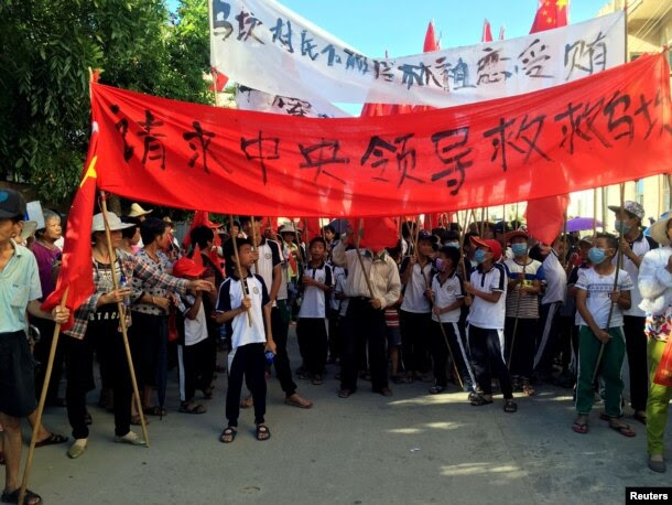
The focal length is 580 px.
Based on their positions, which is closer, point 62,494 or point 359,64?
point 62,494

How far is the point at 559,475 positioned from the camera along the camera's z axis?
3930 millimetres

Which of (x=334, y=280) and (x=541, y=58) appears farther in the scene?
(x=334, y=280)

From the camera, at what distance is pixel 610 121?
432 centimetres

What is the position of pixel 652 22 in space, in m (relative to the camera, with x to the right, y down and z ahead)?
(10.29, -7.46, 18.69)

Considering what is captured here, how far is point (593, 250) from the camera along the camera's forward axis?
15.6 ft

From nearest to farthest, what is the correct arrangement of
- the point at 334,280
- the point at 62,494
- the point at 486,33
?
the point at 62,494 < the point at 334,280 < the point at 486,33

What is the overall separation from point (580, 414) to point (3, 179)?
837cm

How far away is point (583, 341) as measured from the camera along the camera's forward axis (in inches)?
190

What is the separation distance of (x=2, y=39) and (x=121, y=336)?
13.7 ft

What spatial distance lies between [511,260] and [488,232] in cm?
124

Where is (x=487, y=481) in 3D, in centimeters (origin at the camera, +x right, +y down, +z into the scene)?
(102, 154, 387)

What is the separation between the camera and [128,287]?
4.52 meters

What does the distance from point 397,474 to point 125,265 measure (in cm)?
267

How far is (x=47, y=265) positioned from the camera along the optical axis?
5.23m

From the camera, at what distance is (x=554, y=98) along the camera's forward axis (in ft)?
14.6

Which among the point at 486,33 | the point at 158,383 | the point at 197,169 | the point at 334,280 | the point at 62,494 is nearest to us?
the point at 62,494

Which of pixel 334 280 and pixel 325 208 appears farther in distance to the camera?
pixel 334 280

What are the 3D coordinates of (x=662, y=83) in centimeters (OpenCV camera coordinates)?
(241, -125, 425)

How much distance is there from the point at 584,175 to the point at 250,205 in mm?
2541

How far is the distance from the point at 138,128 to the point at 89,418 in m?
2.62

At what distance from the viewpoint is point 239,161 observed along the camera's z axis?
4500 mm

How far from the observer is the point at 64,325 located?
4199 millimetres
